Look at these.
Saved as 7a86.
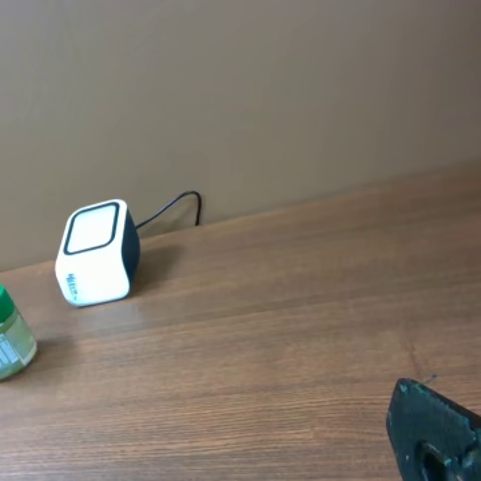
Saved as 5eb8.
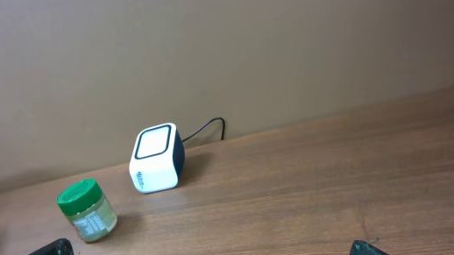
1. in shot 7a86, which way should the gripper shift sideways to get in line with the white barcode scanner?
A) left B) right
A)
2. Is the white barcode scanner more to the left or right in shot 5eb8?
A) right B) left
B)
